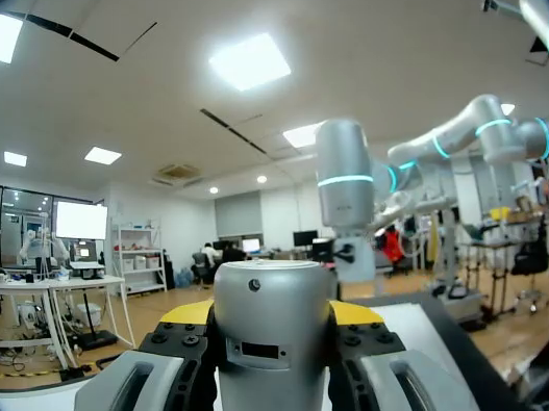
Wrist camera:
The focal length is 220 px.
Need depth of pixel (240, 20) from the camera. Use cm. Roughly 128.5 centimeters.
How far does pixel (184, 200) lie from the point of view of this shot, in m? Maybe 5.547 meters.
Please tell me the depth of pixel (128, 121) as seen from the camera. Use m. Depth: 2.281 meters.
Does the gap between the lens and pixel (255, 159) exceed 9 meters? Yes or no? No
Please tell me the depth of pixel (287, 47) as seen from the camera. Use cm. Roughly 164.2 centimeters.
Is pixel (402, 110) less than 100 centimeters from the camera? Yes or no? No
